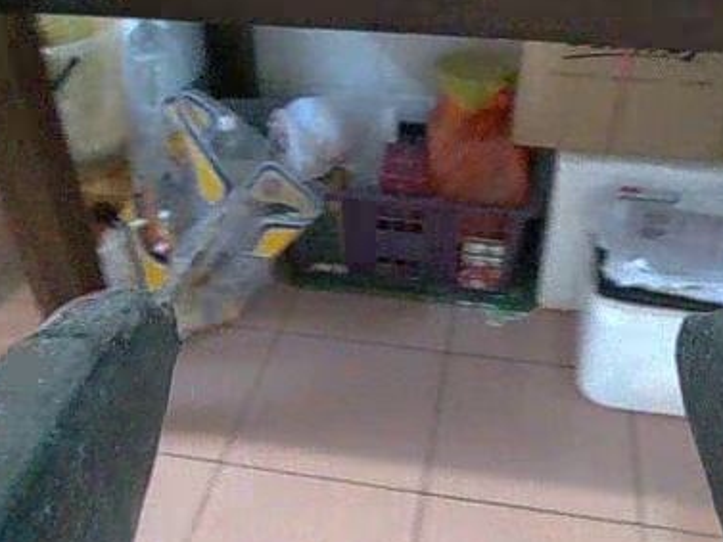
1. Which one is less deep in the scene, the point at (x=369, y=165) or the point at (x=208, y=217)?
The point at (x=208, y=217).
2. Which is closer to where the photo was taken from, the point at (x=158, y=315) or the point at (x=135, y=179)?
The point at (x=158, y=315).
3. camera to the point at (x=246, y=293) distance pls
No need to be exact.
Approximately 1.2 meters.
